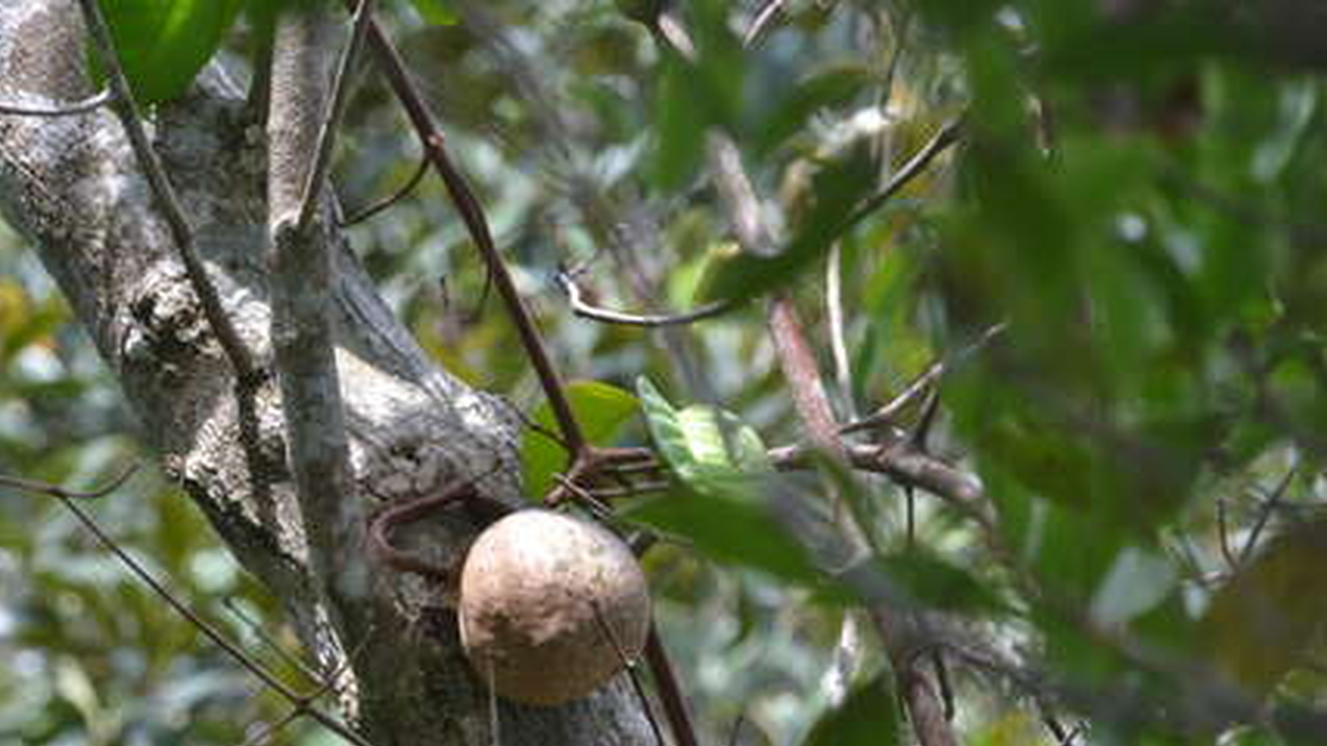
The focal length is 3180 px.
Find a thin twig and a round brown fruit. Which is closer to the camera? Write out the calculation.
Thin twig: at (480, 234), depth ≈ 147.3 cm
Round brown fruit: at (551, 607), depth ≈ 131.0 cm
Comparison: 131.0 < 147.3
Answer: round brown fruit
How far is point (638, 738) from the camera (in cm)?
137.7
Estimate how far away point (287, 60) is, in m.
1.416
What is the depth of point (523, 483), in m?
1.437
